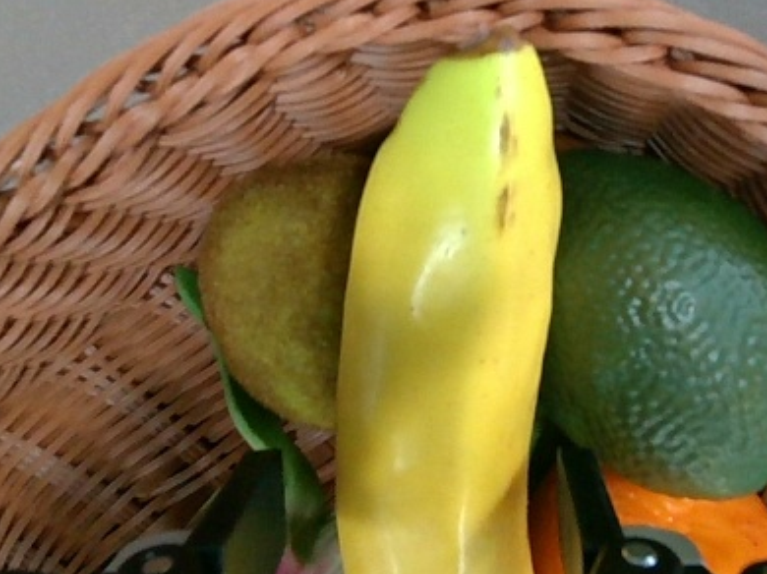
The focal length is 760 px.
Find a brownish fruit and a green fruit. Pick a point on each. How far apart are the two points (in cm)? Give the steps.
Brownish fruit: at (274, 284), depth ≈ 16.2 cm
Green fruit: at (683, 319), depth ≈ 14.8 cm
Offset in the image plane ≈ 8.3 cm
Depth offset = 16.2 - 14.8 = 1.4 cm
Distance = √(offset in the image plane² + depth offset²) = √(8.3² + 1.4²) = 8.4 cm
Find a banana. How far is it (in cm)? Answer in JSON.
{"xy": [443, 303], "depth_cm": 12.8}
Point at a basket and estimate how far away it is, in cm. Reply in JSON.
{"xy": [10, 303], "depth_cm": 17.7}
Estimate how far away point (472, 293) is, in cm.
12.8
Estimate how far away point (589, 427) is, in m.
0.160
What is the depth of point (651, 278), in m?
0.149
